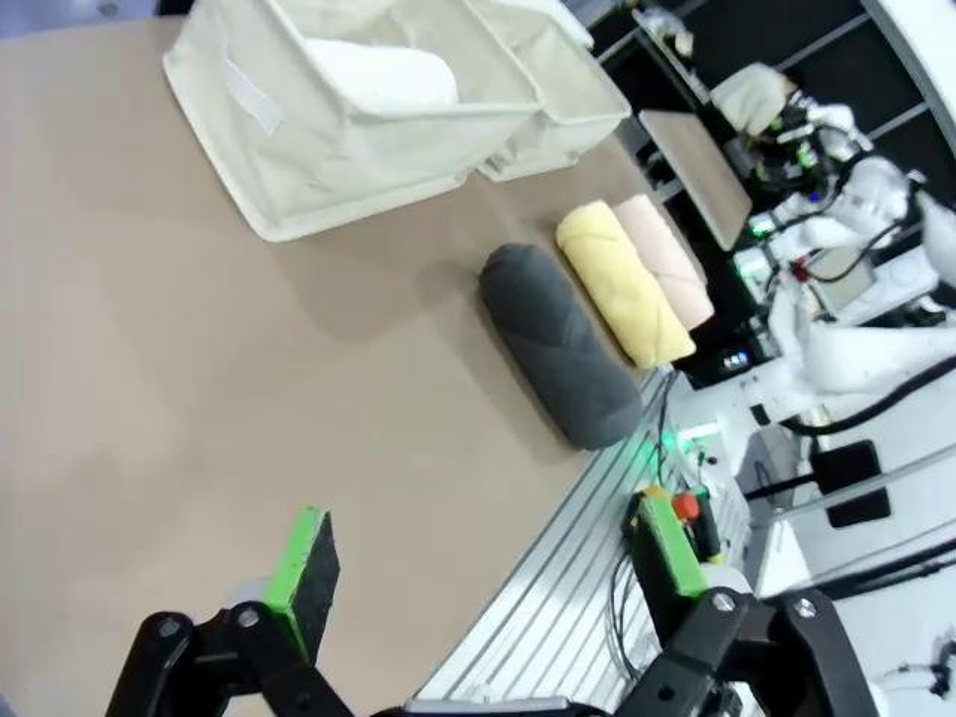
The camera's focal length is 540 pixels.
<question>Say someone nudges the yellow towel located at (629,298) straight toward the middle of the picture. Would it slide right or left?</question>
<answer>left</answer>
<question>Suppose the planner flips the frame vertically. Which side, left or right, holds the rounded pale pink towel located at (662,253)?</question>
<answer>right</answer>
